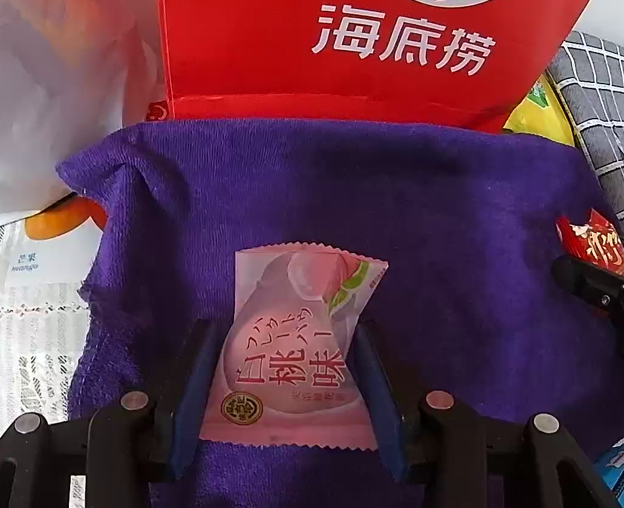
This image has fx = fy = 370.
### Which one is closer up, the spot at (x=601, y=212) or the spot at (x=269, y=205)? Reply in plain English.
It's the spot at (x=269, y=205).

### Measure the spot at (x=269, y=205) to the spot at (x=265, y=484), straight line. Reply in plain English.
Approximately 13 centimetres.

### What's the distance to the spot at (x=313, y=274) from the camera position? Reply in plain English.
Approximately 11 centimetres.

### The spot at (x=601, y=212) from the spot at (x=98, y=186), distance? Reply in plain English.
The distance is about 33 centimetres.

### distance camera the spot at (x=98, y=186)
Reply in plain English.
Somewhere near 15 centimetres.

### Check if the spot at (x=265, y=484) is closer to camera than the spot at (x=433, y=314). Answer yes or no.
Yes

### Checking: how far is the spot at (x=351, y=80) from my camera right now? Reply in plain English.
The depth is 17 centimetres.

